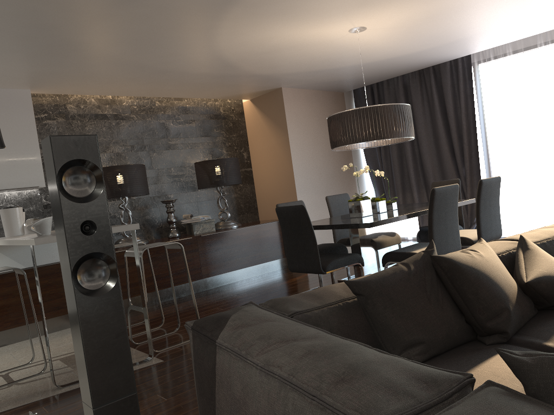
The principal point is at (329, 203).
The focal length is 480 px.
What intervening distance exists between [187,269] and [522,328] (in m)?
2.76

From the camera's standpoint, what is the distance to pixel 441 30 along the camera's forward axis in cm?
488

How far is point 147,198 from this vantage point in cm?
613

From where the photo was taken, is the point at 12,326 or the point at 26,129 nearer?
the point at 12,326

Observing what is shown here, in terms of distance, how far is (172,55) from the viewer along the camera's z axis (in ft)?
14.8

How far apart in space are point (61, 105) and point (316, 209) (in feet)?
11.2

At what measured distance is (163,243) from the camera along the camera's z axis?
384cm

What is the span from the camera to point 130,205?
597cm

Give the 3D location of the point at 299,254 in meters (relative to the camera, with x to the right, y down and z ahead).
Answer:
(-0.24, 0.42, 3.84)

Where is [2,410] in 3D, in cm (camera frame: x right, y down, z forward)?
(-197, 126, 287)

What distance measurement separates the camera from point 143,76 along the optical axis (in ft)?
16.6

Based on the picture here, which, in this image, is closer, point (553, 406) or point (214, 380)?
point (553, 406)

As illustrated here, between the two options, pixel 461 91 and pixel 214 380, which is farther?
pixel 461 91

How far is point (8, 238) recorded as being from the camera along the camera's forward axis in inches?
161

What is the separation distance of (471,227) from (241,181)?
10.6 ft

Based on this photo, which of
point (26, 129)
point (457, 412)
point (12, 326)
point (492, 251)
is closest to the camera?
point (457, 412)

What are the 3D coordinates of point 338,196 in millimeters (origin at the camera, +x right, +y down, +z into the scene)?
(110, -73, 5459)

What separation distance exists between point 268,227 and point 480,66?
364 centimetres

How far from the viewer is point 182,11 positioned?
3.51m

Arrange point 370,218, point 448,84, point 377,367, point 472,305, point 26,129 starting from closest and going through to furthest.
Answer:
point 377,367, point 472,305, point 370,218, point 26,129, point 448,84

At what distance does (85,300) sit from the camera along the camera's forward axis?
1.01 m

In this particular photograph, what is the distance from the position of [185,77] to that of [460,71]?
3580mm

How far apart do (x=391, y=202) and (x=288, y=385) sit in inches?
143
